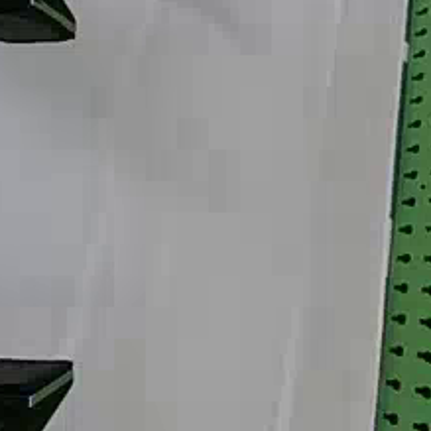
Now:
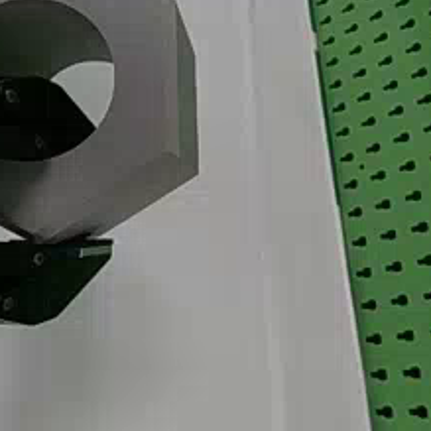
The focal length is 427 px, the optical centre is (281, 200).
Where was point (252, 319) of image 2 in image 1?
[281, 312]
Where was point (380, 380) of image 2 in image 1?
[393, 389]
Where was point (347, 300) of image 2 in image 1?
[379, 309]
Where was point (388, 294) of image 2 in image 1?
[419, 314]
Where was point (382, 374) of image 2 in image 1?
[396, 385]
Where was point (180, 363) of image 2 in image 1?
[210, 336]
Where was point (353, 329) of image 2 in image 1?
[378, 337]
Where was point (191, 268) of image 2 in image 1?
[235, 260]
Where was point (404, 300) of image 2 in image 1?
out of view
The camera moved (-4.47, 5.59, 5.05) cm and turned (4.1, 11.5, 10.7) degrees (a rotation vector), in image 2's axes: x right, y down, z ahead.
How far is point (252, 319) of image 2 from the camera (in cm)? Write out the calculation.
In image 1: (281, 312)
Lens distortion: small
With the camera's turn undone = (281, 312) rotated by (-4.1, -11.5, -10.7) degrees = (218, 353)
Disparity in x = 218 - 252 = -34 px
Pixels from centre = 218 - 281 = -63 px
Depth = (focal length · move right - pixels from centre · move ahead) / disparity = (427 · (-4.47) - (-63) · 5.05) / (-34) = (-1908.69 - (-318.15)) / (-34) = -1590.54 / (-34) = 46.8 cm
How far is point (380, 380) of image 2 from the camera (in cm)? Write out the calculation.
In image 1: (393, 389)
Lens distortion: small
With the camera's turn undone = (393, 389) rotated by (-4.1, -11.5, -10.7) degrees = (343, 402)
Disparity in x = 343 - 380 = -37 px
Pixels from centre = 343 - 281 = 62 px
Depth = (focal length · move right - pixels from centre · move ahead) / disparity = (427 · (-4.47) - 62 · 5.05) / (-37) = (-1908.69 - 313.1) / (-37) = -2221.79 / (-37) = 60.0 cm
